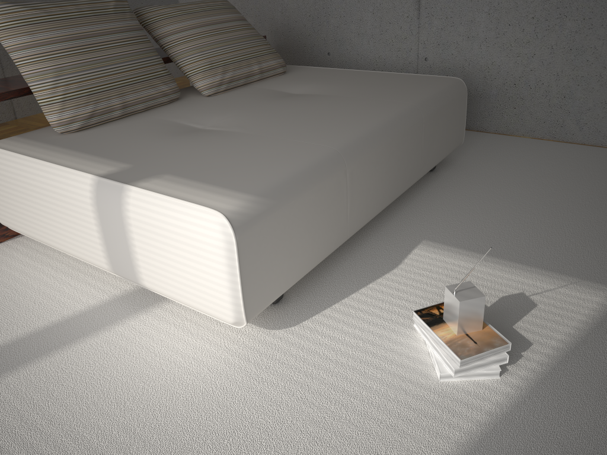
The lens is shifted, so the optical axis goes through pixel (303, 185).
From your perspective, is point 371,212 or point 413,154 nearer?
point 371,212

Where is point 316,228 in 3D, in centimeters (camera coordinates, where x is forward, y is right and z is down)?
(199, 5, 16)

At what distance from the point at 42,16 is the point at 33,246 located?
1.11 m

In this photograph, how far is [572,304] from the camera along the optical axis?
193cm

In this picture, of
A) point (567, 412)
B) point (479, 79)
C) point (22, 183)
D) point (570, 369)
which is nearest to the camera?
point (567, 412)

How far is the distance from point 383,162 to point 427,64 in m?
1.82

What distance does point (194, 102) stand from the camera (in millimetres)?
2937

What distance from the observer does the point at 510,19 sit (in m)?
3.48

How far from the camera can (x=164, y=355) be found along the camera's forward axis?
5.87 ft

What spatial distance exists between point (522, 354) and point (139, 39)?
2385mm

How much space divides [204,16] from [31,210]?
5.28 feet

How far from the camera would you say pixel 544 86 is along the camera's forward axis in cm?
350

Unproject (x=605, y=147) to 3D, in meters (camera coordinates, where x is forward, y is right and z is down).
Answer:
(3.42, 1.97, -0.25)

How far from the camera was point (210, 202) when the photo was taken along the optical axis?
5.49 ft

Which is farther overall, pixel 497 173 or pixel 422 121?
pixel 497 173

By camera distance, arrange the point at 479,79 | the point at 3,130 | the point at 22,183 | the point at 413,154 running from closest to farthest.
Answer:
the point at 22,183, the point at 413,154, the point at 479,79, the point at 3,130

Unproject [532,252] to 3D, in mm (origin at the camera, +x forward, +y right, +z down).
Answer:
(2269, 989, 291)

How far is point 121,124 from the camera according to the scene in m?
2.59

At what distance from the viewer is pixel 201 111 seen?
109 inches

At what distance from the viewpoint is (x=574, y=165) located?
10.3 feet

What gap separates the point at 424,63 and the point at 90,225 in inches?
109

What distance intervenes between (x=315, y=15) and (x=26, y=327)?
3247 millimetres

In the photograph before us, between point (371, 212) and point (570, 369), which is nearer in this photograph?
point (570, 369)
